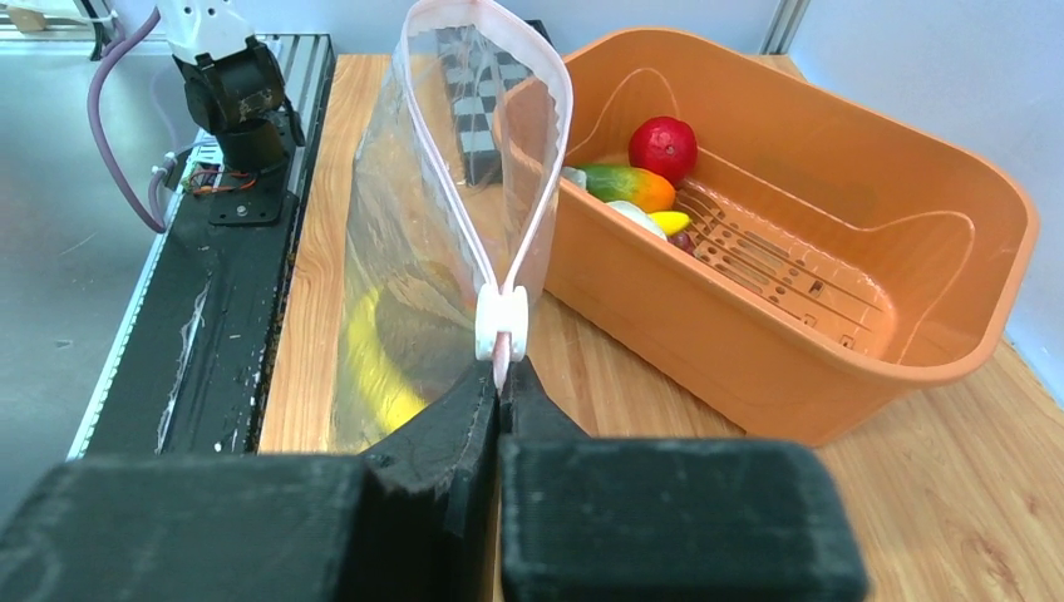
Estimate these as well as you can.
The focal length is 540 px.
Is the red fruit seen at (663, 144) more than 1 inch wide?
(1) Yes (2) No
(1)
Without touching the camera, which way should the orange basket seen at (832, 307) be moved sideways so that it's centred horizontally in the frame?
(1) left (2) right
(1)
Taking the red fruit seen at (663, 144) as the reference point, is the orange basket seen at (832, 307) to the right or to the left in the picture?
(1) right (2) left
(1)
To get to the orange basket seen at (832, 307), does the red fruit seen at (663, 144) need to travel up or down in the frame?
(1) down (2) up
(1)
